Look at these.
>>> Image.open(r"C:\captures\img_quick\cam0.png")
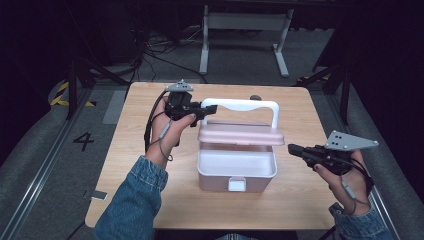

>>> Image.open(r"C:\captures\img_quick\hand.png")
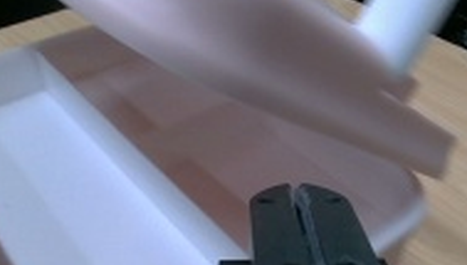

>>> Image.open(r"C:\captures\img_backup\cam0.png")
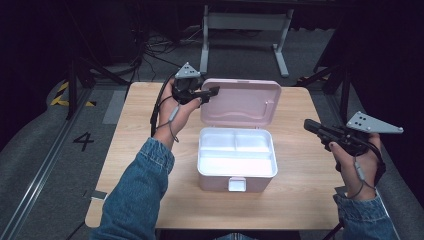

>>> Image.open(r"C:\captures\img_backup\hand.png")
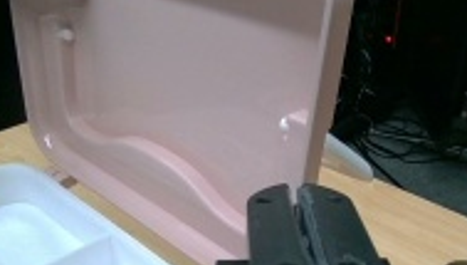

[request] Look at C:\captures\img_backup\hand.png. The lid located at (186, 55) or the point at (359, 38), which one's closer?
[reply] the lid located at (186, 55)
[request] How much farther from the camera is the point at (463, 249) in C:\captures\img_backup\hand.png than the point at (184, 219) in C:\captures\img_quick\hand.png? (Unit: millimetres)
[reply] 255 mm
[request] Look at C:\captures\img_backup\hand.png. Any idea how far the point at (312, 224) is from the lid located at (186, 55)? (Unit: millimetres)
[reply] 169 mm
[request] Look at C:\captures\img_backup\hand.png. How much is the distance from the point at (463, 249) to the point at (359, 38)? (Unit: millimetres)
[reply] 1631 mm
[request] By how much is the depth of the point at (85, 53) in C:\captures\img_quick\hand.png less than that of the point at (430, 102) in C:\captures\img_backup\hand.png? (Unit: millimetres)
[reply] 1689 mm
